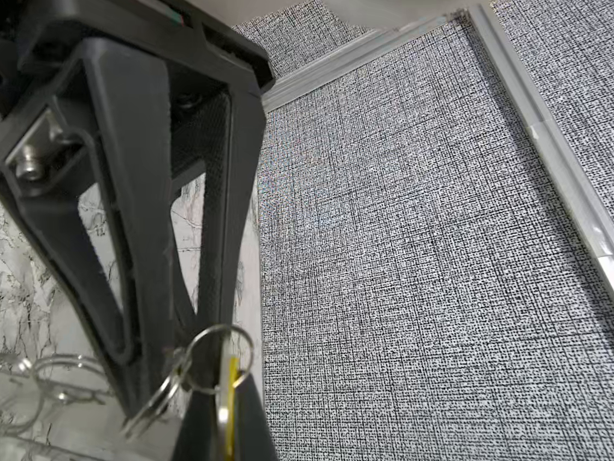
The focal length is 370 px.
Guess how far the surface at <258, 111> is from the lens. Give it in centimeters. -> 11.8
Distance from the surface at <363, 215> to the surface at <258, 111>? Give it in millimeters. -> 592
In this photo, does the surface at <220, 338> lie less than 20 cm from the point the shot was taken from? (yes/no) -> yes
